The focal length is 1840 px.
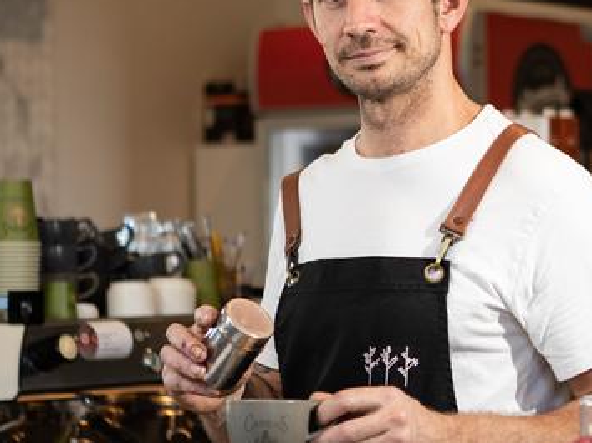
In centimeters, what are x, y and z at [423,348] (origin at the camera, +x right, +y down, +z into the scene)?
(16, 15, 224)

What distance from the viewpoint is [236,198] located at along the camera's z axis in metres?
7.34

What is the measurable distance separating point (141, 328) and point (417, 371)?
124 cm

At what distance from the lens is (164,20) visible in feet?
24.7

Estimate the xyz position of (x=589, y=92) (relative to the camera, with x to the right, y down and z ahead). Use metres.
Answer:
(0.86, -0.38, 5.37)

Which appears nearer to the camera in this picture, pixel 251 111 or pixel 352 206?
pixel 352 206

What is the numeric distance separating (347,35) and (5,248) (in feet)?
4.26

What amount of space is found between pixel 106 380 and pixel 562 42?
368cm

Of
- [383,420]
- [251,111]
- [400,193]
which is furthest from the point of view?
[251,111]

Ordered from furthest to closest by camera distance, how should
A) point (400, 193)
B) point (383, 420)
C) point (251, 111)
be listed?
point (251, 111)
point (400, 193)
point (383, 420)

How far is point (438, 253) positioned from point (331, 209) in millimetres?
195

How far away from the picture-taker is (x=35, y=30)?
686cm

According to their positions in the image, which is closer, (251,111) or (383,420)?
(383,420)

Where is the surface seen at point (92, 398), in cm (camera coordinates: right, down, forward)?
(-37, 32, 334)

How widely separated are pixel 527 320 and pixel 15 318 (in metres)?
1.30

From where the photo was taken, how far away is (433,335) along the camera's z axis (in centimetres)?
224

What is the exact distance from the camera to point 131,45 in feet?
24.2

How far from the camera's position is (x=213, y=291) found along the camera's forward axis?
12.4 ft

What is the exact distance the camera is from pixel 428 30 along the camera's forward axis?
2.24m

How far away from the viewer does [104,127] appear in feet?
23.8

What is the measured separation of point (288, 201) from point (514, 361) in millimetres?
403

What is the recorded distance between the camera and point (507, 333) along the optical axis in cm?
222

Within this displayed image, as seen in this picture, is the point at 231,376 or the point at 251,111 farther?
the point at 251,111
